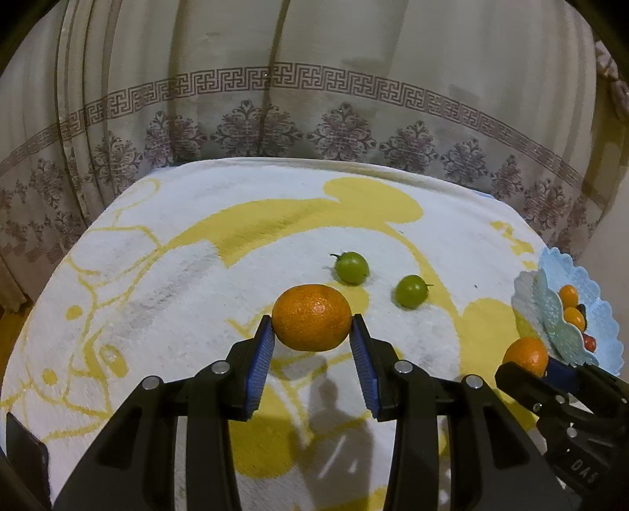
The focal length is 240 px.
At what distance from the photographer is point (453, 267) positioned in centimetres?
25.4

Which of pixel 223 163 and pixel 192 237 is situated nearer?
pixel 192 237

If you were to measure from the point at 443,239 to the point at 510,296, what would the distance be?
0.121m

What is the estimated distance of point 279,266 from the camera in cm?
22.6

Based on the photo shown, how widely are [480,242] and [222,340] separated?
34.9 cm

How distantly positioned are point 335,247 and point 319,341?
16.0cm

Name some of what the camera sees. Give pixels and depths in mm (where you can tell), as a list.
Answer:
- basket [606, 315]
- patterned curtain [315, 98]: 375 mm

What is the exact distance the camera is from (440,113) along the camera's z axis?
0.385 m

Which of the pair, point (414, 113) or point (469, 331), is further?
point (414, 113)

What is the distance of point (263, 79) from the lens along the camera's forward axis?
350mm

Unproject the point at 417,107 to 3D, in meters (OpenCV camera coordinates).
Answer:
(0.210, -0.302, 0.379)

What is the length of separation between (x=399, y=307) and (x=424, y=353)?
5.0cm

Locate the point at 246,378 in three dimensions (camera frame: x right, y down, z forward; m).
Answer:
(-0.023, 0.042, 0.075)

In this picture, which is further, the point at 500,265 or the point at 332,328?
the point at 500,265

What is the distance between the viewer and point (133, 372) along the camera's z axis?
0.128 meters

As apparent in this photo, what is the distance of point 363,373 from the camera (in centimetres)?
9.0

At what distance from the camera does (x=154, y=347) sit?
0.147 m

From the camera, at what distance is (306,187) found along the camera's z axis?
346 mm
